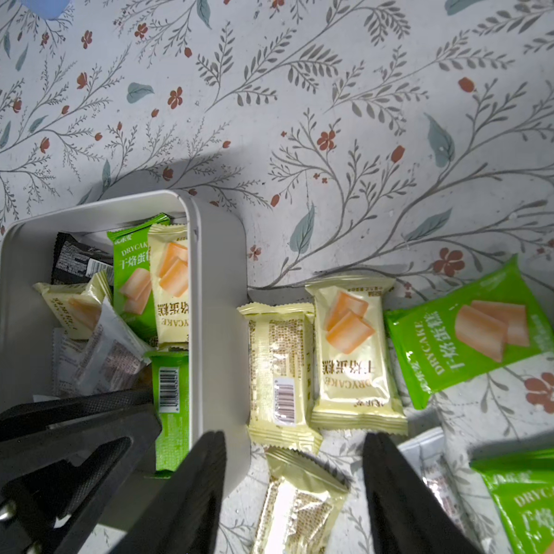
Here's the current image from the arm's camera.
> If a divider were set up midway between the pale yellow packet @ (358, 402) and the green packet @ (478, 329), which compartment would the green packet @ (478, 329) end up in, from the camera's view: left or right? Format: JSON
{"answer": "right"}
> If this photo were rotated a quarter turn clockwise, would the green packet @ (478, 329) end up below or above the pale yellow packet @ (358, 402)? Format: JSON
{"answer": "below"}
